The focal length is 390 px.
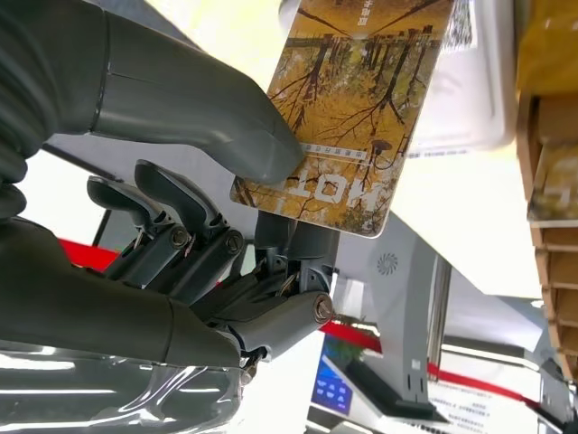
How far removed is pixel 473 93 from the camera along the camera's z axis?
0.174 metres

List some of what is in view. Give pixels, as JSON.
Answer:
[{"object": "card", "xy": [345, 109]}]

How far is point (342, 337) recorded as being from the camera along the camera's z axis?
4.431ft

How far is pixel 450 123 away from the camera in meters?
0.196

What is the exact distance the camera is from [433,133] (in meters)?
0.208
